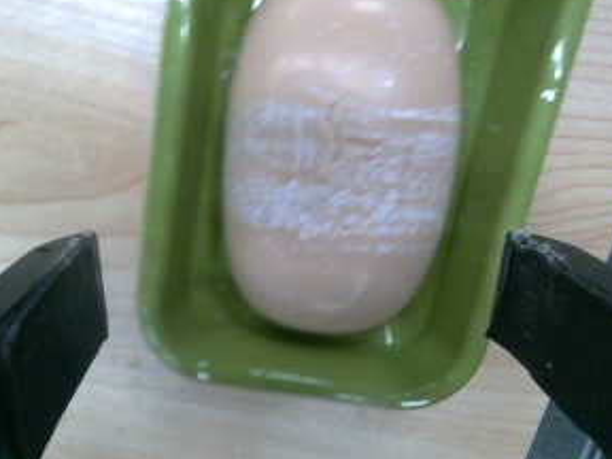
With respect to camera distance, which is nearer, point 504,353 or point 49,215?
point 49,215

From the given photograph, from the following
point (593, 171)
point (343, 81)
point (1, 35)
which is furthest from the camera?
point (593, 171)

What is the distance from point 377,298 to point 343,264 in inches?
0.52

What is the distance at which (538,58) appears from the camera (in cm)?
11.2

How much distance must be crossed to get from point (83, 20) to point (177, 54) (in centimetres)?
4.8

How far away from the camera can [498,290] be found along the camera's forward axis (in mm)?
98

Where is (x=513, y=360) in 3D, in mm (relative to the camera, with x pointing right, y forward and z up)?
(72, 165, -46)

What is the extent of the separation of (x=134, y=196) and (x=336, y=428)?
108 mm

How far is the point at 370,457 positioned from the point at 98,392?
0.102 metres

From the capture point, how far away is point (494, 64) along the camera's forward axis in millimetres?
126

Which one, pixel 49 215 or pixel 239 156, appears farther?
pixel 49 215

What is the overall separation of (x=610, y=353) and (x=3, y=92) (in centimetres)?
16.2

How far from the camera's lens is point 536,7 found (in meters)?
0.115

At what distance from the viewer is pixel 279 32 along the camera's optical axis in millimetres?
105

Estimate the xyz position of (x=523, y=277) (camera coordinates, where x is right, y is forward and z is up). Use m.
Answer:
(0.041, 0.091, -0.009)

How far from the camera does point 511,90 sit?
0.119 m

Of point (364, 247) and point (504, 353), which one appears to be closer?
point (364, 247)

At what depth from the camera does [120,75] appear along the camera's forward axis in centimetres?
13.5

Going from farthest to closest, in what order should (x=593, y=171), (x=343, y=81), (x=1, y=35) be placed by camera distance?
(x=593, y=171) > (x=1, y=35) > (x=343, y=81)

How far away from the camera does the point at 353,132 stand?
0.105 metres

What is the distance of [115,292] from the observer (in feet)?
0.494

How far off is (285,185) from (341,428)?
10.3 cm

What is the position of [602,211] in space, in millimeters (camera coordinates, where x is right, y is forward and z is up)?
(95, 155, 6)
